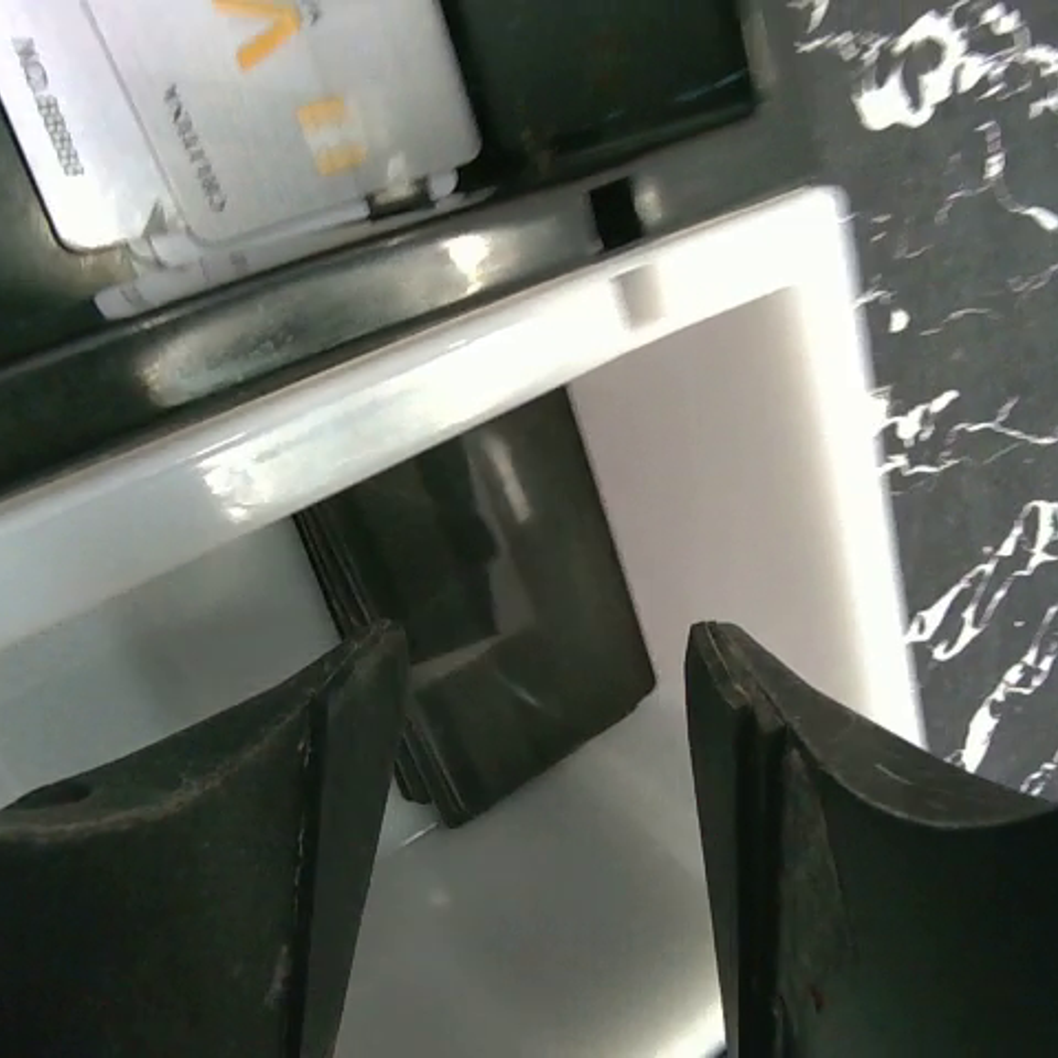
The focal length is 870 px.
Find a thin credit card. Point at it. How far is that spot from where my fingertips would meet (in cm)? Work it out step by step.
Where the fingertips would meet: pixel (545, 635), depth: about 14.9 cm
Thin credit card: pixel (274, 111), depth: about 13.7 cm
Ahead = object depth - fingertip depth = 13.7 - 14.9 = -1.2 cm
Right of the fingertips: about -4.3 cm
Down from the fingertips: about -8.5 cm
Straight-line distance = sqrt(ahead^2 + right^2 + down^2) = sqrt((-1.2)^2 + (-4.3)^2 + (-8.5)^2) = 9.6 cm
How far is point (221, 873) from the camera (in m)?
0.071
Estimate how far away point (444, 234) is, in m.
0.088
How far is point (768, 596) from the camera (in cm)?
14.8
